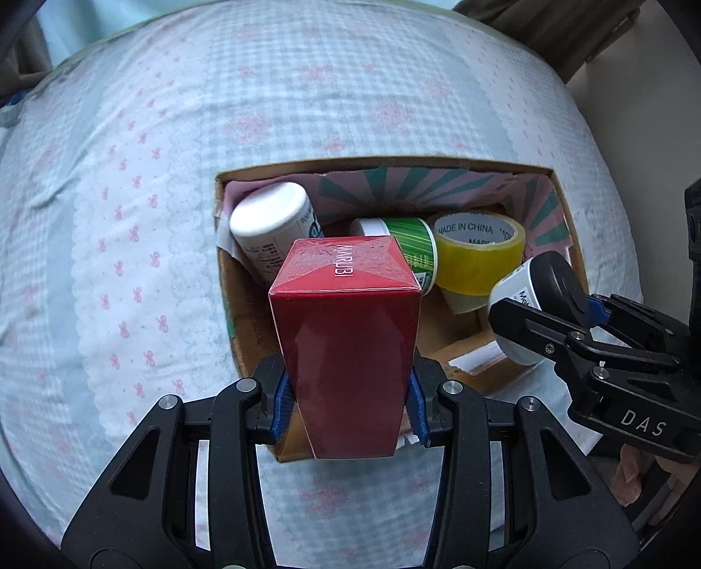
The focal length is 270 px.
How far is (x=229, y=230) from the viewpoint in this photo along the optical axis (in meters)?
0.147

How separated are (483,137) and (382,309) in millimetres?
391

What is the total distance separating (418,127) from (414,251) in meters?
0.206

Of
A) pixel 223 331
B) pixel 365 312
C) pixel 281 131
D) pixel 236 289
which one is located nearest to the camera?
pixel 365 312

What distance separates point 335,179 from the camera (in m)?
0.175

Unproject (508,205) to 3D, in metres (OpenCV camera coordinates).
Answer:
(0.197, -0.082, 0.288)

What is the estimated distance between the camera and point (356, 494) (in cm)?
21.2

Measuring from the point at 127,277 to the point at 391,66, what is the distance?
1.466 feet

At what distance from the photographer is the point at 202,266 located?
0.224 metres

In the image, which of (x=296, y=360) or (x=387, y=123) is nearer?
(x=296, y=360)

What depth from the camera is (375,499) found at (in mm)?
213

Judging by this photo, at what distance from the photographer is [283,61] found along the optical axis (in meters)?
0.281

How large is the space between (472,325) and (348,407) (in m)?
0.224

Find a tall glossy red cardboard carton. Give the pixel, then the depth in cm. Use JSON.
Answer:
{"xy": [351, 350], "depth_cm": 8.0}

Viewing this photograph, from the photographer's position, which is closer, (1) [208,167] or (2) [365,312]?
(2) [365,312]

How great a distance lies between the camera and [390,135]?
0.293m

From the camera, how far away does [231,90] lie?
25.6 centimetres

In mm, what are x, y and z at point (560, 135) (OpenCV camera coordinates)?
(471, -306, 408)
